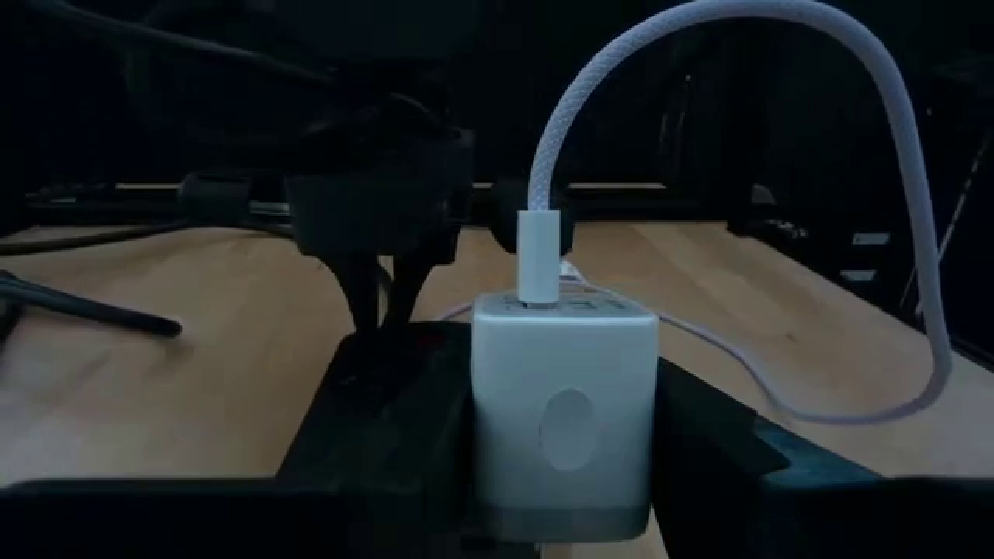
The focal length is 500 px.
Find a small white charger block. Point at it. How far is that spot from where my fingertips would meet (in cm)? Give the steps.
Where the fingertips would meet: pixel (547, 372), depth ≈ 11.0 cm
Small white charger block: pixel (564, 357), depth ≈ 8.1 cm
Ahead = object depth − fingertip depth = 8.1 − 11.0 = -2.9 cm
Right of the fingertips ≈ 0.0 cm
Down from the fingertips ≈ -0.7 cm
Distance = √(ahead² + right² + down²) = √((-2.9)² + 0.0² + (-0.7)²) = 3.0 cm
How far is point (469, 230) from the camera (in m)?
0.517
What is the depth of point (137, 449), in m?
0.216
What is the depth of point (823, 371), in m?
0.293
